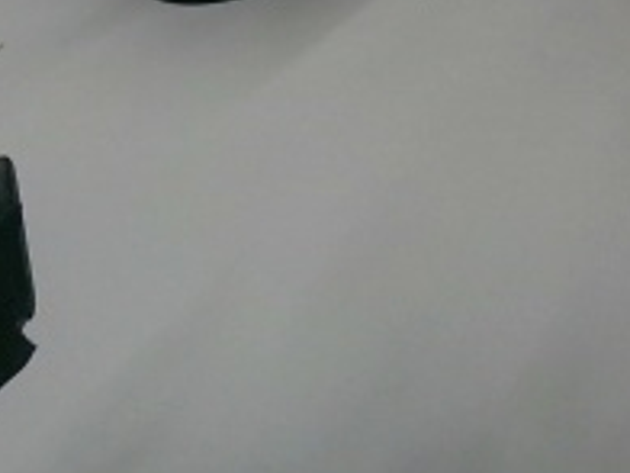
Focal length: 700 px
> what is distance of the spot at (271,284) to the camera
In cm, please. A rough figure will do. Write numbers in words.
Eighteen centimetres
> Could you estimate how far the spot at (265,387) is from the camera? In cm, please. A rough figure will do. Write numbers in words.
Sixteen centimetres
> Along the camera's viewing axis, how much farther is the spot at (454,165) than the spot at (171,468)? In cm, please. A rough figure will do. Write numbers in words.
Five centimetres
> Find the distance between the spot at (69,464) and the camera. In cm, please. A rough figure will do. Write numbers in words.
Fifteen centimetres
> Distance of the spot at (409,423) from the lens? In cm, please. A rough figure will do. Write numbers in words.
Fifteen centimetres
> How far from the camera would you say the spot at (30,448) is? In cm, please. A rough figure will do. Write numbers in words.
Sixteen centimetres
